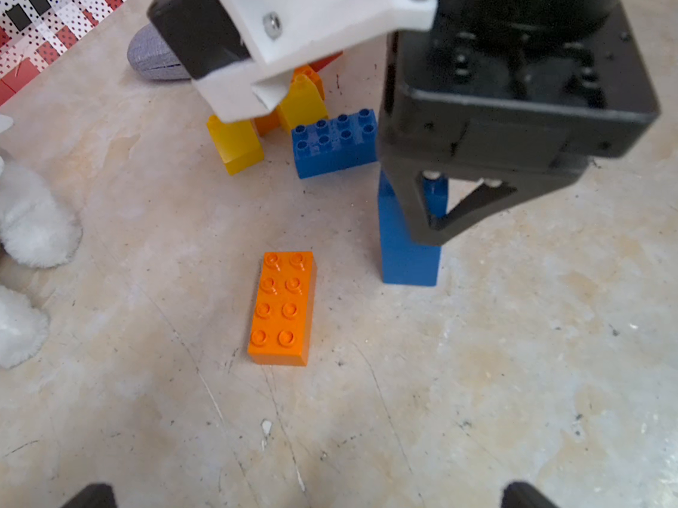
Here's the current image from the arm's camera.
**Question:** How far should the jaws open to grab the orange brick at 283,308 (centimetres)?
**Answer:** 3.4

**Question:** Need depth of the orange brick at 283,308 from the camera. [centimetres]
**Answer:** 23.4

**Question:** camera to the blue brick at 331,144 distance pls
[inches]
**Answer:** 11.4

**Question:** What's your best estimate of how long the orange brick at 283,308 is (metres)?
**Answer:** 0.065

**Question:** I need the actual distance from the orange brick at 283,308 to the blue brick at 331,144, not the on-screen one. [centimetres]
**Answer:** 12.4

